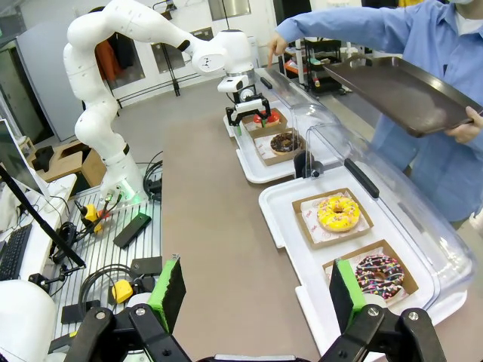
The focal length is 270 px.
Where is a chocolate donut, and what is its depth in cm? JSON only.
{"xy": [284, 142], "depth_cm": 80.9}
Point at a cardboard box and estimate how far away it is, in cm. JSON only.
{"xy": [339, 237], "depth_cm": 52.7}
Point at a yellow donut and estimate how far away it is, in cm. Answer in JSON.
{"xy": [339, 213], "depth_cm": 56.8}
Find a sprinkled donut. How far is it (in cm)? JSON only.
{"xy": [379, 273], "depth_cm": 42.8}
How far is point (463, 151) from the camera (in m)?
0.432
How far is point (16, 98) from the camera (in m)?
3.334
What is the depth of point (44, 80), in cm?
313.6
